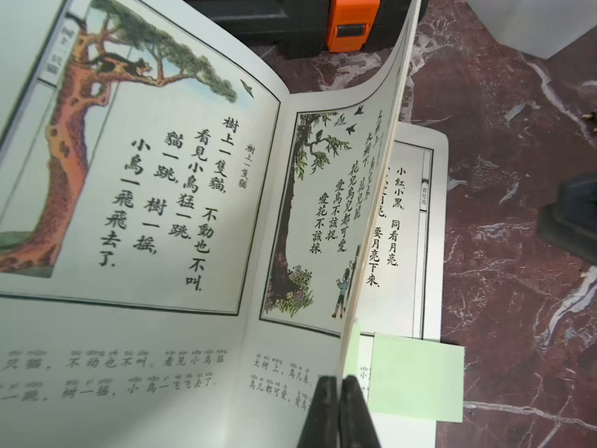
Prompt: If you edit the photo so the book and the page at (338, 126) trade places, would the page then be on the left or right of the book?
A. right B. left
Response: B

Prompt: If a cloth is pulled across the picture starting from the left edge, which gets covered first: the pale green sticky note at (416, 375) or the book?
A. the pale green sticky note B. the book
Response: B

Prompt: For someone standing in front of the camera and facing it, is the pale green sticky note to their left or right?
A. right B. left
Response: B

